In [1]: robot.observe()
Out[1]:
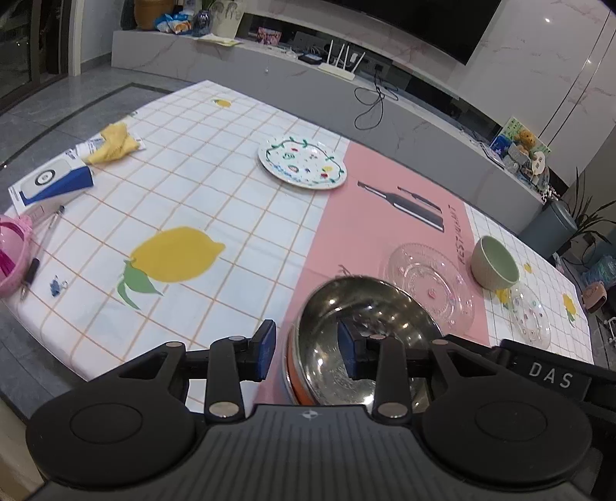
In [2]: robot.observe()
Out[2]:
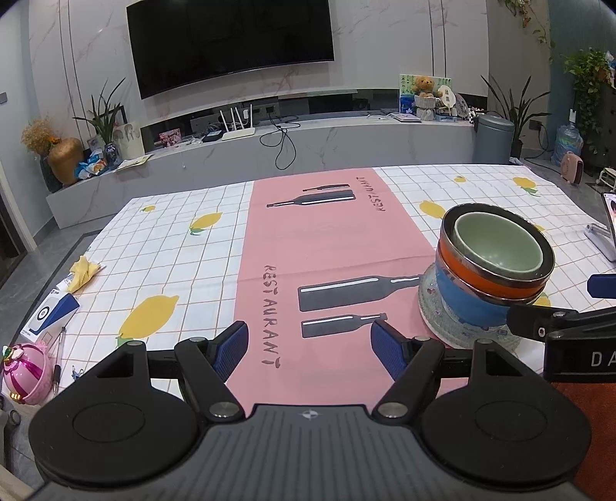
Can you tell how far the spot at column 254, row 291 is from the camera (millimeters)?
Roughly 361 millimetres
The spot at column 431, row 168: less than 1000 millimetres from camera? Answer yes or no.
Yes
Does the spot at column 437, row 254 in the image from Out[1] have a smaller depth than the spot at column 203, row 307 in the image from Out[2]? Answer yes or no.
No
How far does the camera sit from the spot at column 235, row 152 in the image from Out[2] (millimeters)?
Roughly 1462 millimetres
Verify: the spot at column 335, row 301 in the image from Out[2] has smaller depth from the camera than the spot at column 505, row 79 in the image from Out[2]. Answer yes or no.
Yes
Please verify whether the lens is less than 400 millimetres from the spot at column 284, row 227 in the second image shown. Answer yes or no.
No
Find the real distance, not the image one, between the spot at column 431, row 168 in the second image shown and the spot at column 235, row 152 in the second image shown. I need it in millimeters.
Roughly 1137 millimetres
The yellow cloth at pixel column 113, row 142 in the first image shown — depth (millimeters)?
Roughly 304 millimetres
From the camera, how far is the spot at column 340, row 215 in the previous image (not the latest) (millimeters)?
Roughly 390 millimetres
